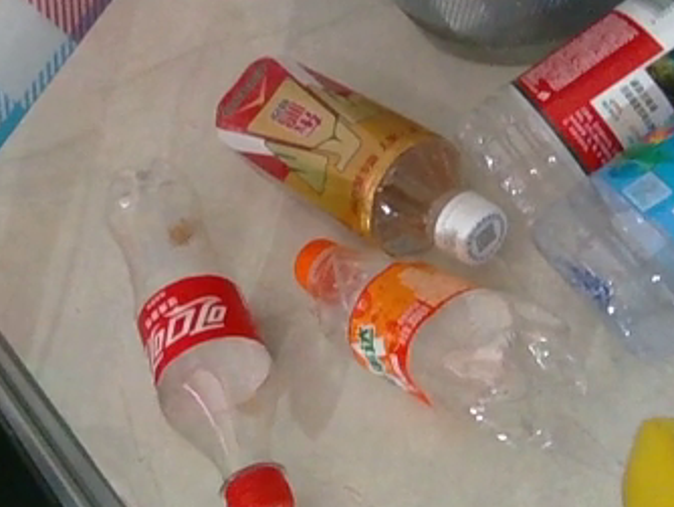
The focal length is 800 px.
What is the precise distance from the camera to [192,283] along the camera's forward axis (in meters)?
0.421

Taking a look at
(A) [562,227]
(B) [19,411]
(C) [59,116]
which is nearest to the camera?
(A) [562,227]

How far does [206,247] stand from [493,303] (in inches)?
7.88

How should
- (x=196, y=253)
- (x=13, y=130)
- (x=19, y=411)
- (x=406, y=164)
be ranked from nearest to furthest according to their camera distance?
1. (x=406, y=164)
2. (x=196, y=253)
3. (x=19, y=411)
4. (x=13, y=130)

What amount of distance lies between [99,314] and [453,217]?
0.905 feet

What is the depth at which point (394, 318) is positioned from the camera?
348 mm

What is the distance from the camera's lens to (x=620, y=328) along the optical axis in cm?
31.4

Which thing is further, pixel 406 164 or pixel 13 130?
pixel 13 130

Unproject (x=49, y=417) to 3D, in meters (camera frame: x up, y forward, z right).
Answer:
(-0.109, 0.518, -0.191)

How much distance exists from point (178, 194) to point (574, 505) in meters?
0.294

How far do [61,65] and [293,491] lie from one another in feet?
1.821

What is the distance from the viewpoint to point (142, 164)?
1.920ft

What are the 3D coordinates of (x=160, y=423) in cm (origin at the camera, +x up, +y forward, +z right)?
(-9.8, 46.5, -10.3)

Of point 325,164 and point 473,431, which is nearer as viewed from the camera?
point 473,431

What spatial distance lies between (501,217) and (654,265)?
3.33 inches

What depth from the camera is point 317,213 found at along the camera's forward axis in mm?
476

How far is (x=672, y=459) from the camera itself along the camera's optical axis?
0.307ft

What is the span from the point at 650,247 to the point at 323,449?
0.185 metres

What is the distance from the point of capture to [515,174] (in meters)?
0.362

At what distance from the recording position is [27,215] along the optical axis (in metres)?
0.638

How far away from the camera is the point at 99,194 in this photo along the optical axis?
1.959 feet

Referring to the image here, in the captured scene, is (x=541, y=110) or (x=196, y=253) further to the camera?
(x=196, y=253)

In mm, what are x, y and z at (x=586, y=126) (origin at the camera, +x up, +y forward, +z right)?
(54, 346, 103)
